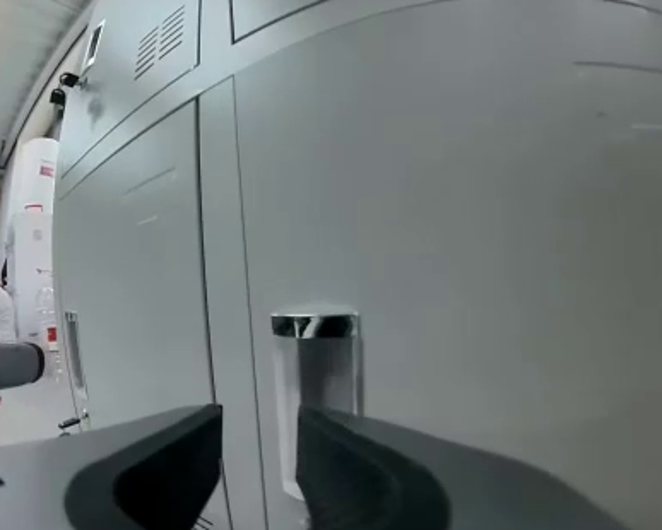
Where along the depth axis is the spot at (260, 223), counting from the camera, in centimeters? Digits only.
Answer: 12.7
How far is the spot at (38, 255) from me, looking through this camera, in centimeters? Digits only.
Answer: 76.2
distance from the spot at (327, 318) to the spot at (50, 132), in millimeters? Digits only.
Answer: 4063
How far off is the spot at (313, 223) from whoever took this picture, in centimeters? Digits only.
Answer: 11.9
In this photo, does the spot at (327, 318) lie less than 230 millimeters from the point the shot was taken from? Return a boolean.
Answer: true
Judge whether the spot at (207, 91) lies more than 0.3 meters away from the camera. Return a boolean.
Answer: false
